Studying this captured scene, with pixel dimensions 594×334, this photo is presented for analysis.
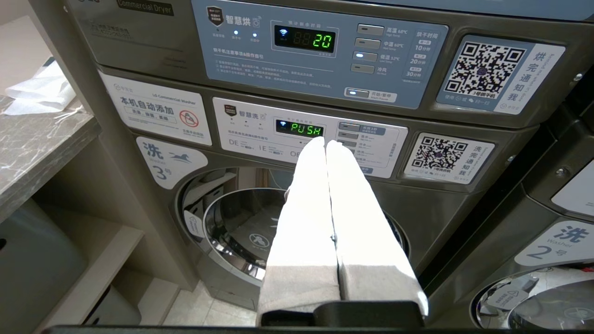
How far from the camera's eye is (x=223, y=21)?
34.4 cm

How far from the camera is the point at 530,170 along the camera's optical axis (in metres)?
0.482

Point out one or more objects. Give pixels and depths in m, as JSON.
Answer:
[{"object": "Commercial Dryer panel", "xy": [320, 51], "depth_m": 0.348}, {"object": "washer display", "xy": [299, 128], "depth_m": 0.440}, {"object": "marble bench", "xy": [32, 148], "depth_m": 0.507}]

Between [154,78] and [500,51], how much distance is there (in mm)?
434

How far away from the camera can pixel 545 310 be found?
687mm

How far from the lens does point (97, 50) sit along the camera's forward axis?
42.7cm

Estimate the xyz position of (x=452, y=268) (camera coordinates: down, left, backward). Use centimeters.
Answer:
(22.5, -35.7, -70.1)

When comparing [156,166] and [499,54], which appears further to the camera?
[156,166]

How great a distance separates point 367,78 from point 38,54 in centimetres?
77.5

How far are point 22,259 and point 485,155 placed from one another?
87.8 cm

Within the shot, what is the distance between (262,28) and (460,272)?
0.657 meters

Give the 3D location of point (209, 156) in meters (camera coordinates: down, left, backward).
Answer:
(-0.025, 0.153, -0.531)

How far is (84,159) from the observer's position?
652 millimetres

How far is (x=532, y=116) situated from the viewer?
0.369 meters

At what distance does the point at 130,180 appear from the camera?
2.214 feet

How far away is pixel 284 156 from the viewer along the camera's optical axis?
48.8cm

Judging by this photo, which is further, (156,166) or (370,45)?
(156,166)

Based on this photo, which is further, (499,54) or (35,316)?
(35,316)
